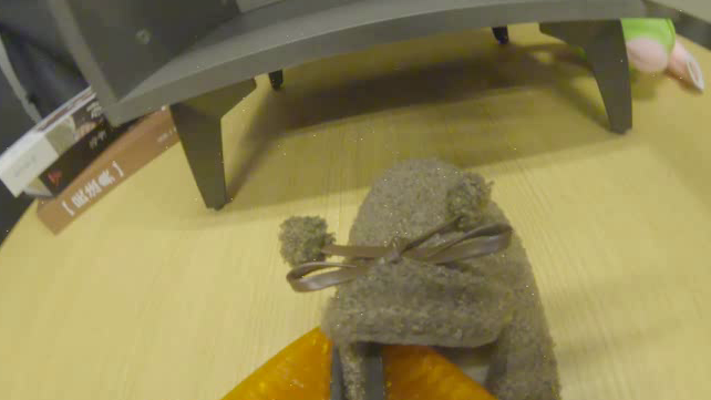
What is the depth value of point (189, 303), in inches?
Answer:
Point (189, 303) sits about 8.8 inches away.
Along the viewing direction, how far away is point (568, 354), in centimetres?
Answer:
It's about 13.0 centimetres away.
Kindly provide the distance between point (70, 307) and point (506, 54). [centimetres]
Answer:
Around 58.8 centimetres.
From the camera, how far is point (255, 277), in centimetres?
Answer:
The camera is 23.0 centimetres from point (255, 277).
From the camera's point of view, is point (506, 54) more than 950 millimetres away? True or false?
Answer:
false
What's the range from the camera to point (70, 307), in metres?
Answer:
I'd estimate 0.240 metres.
